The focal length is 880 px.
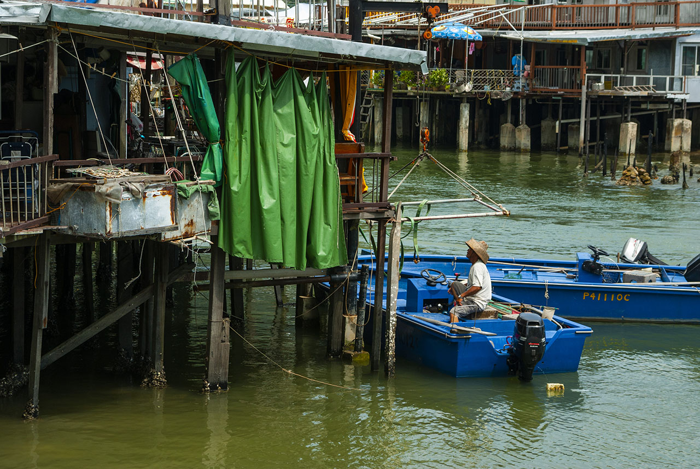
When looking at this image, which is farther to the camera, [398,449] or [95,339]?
[95,339]

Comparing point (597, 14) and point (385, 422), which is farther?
point (597, 14)

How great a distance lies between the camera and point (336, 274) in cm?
1277

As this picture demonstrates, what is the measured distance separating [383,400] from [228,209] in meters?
3.49

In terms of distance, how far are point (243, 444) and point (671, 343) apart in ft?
28.9

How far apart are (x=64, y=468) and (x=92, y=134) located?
523 cm

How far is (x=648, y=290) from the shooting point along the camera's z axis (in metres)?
16.6

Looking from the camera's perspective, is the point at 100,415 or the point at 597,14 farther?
the point at 597,14

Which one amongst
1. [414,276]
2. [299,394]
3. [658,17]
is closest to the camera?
[299,394]

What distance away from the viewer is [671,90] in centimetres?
4069

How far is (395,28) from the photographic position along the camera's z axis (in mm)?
45125

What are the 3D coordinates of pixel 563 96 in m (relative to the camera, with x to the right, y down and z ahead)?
(9.91, -6.42, 40.84)

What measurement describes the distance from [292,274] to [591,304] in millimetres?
7201

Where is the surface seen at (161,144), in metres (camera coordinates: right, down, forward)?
(-2.42, -1.16, 11.27)

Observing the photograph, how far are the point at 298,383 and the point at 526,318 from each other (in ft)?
11.1

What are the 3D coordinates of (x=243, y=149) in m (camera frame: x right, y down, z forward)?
(-1.34, -1.06, 11.05)

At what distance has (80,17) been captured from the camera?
943 cm

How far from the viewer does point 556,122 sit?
44.2m

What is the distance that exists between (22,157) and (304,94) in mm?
3591

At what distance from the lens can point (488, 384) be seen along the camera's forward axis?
42.5ft

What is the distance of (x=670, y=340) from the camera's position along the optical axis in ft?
52.5

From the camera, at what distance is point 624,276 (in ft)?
57.1

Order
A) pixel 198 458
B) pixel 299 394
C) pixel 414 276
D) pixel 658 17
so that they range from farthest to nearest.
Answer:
pixel 658 17, pixel 414 276, pixel 299 394, pixel 198 458
